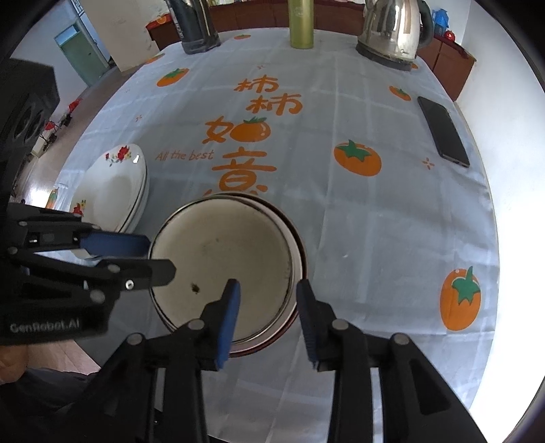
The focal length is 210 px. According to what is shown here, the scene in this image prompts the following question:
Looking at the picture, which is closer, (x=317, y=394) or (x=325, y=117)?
(x=317, y=394)

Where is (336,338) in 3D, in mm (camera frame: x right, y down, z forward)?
(28, 42, 72)

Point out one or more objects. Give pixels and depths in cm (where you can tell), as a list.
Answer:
- steel electric kettle [391,30]
- black phone [442,131]
- green bottle [301,24]
- dark jug [196,25]
- pale blue tablecloth [358,238]: 20.2 cm

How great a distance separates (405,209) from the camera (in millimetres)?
205

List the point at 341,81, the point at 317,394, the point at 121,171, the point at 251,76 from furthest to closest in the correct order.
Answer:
1. the point at 251,76
2. the point at 341,81
3. the point at 121,171
4. the point at 317,394

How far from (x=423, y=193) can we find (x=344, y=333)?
0.775 ft

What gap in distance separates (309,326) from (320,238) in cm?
13.4

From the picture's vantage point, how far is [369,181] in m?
0.22

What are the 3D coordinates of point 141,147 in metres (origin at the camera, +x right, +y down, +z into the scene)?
(-0.216, -0.149, 0.293)

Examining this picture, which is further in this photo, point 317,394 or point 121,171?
point 121,171

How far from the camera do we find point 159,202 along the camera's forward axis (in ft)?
0.81

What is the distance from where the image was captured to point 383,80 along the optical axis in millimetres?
293

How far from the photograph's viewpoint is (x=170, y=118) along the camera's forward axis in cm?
30.7

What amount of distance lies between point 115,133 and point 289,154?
1.274 ft

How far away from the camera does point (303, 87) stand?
29.3 centimetres

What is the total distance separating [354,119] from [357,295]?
0.806 ft

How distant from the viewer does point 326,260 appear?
200 millimetres

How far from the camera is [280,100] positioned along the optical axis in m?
0.28
